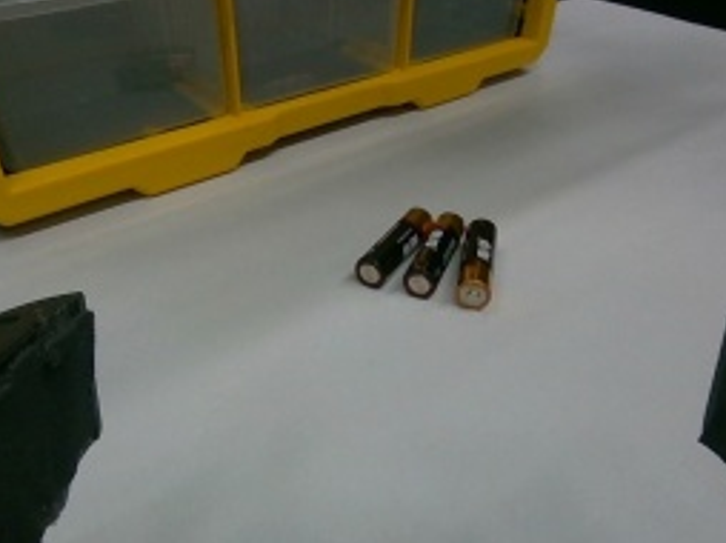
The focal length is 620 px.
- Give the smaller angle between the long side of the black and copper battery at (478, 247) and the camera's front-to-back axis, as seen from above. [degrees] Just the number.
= 12
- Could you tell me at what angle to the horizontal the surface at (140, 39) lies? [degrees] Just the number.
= 87
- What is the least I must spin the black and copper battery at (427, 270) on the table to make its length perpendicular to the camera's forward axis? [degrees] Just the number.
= 66
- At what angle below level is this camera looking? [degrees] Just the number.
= 37
